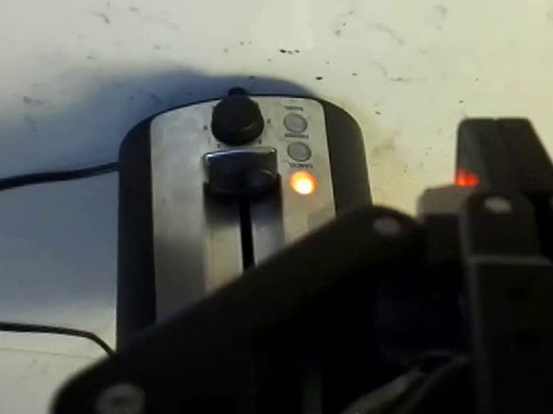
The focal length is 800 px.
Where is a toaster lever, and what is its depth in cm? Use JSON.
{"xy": [242, 175], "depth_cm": 42.8}
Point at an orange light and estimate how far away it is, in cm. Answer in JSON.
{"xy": [302, 183], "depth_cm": 42.8}
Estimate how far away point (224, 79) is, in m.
0.472
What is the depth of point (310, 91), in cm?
49.3
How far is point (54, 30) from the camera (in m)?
0.422
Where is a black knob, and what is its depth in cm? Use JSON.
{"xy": [237, 121], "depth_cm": 43.0}
